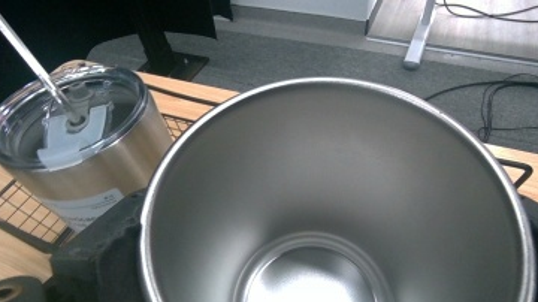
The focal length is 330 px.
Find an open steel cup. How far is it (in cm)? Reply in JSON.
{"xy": [335, 225], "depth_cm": 11.1}
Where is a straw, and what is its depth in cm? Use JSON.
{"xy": [29, 56], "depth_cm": 17.4}
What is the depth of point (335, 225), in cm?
11.1
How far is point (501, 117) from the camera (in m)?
1.270
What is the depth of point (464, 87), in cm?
138.3
